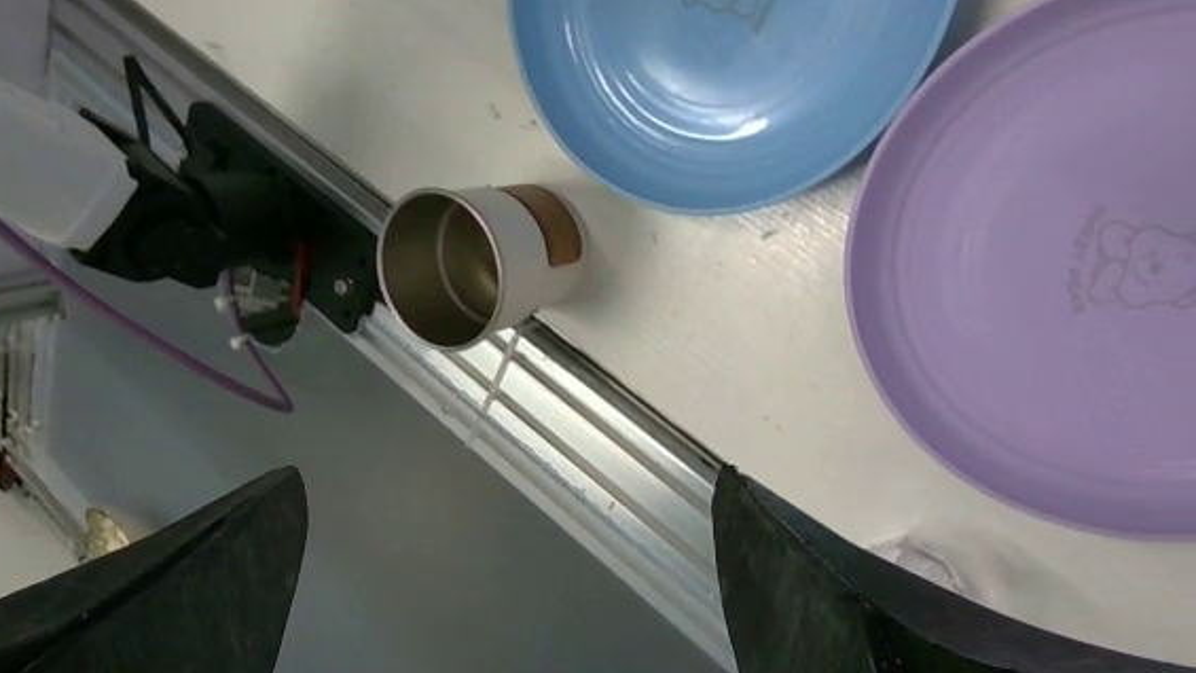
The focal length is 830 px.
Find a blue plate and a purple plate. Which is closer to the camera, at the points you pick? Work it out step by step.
Blue plate: at (722, 37), depth ≈ 36.4 cm
Purple plate: at (1023, 229), depth ≈ 31.9 cm
Comparison: 31.9 < 36.4
Answer: purple plate
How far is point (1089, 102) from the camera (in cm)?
29.5
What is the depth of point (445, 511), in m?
0.556
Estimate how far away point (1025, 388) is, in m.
0.332
